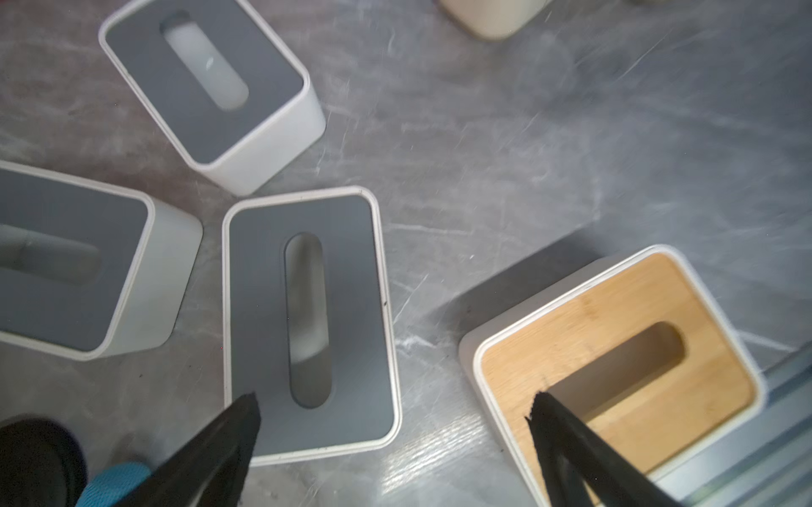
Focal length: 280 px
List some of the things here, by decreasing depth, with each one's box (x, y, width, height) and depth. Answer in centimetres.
1. blue round object: [76, 462, 75, 45], 21.8 cm
2. wooden lid tissue box: [459, 245, 307, 261], 20.8 cm

